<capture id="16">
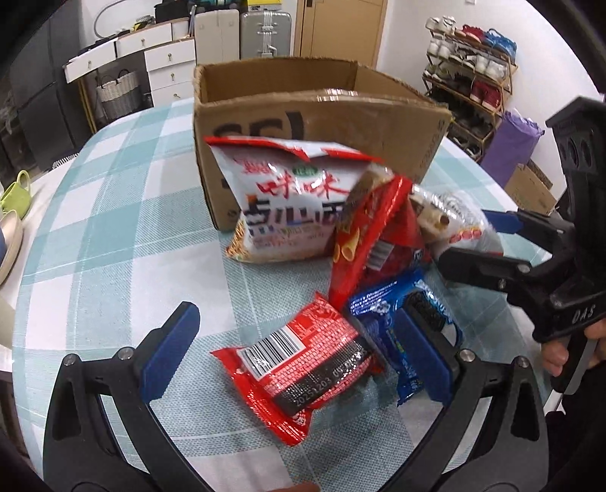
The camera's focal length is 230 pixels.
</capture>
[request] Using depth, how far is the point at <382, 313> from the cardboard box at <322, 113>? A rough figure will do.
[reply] approximately 137 mm
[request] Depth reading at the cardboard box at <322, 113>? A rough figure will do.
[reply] approximately 137 mm
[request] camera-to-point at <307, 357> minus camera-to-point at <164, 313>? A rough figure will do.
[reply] approximately -30 mm
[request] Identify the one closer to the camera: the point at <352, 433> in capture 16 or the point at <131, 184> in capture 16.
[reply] the point at <352, 433> in capture 16
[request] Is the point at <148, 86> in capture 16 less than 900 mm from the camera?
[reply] no
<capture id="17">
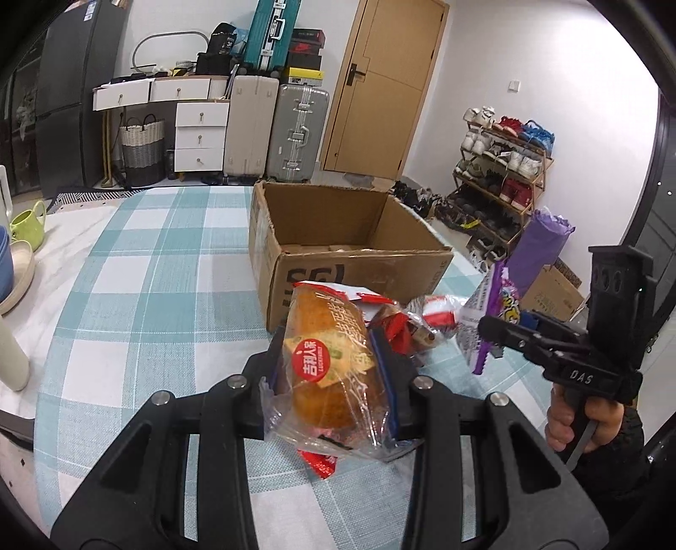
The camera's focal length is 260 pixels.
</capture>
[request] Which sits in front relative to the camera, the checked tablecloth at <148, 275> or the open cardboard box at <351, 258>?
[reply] the open cardboard box
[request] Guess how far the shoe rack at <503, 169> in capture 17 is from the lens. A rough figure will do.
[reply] approximately 1655 mm
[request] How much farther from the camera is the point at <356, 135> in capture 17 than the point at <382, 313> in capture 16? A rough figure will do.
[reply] 2405 mm
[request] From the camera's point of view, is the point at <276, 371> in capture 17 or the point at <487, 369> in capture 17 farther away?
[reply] the point at <487, 369> in capture 17
